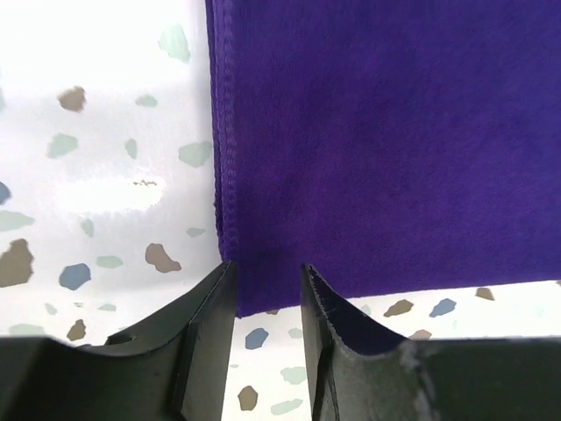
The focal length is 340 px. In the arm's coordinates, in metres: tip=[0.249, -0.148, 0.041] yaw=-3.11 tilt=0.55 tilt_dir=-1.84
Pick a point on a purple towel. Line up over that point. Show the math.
Purple towel: pixel (388, 129)
Where the gripper would land: (259, 245)
Offset right in the image ≈ 0.065 m
Offset up in the image ≈ 0.057 m
Image right, in the arm's axes = (cos(yaw), sin(yaw)) = (cos(-3.11), sin(-3.11)) = (-1.000, -0.032)
Image up, in the arm's axes = (-sin(yaw), cos(yaw)) = (0.032, -1.000)
Move = offset right × image right + offset up × image up = 0.065 × (-1.000, -0.032) + 0.057 × (0.032, -1.000) = (-0.063, -0.059) m
Target = tip + move = (0.249, -0.148) + (-0.063, -0.059) = (0.186, -0.207) m
Distance to move = √((-0.063)² + (-0.059)²) = 0.086 m
Lined up already (within 0.02 m)? 0.086 ≥ 0.02, so no
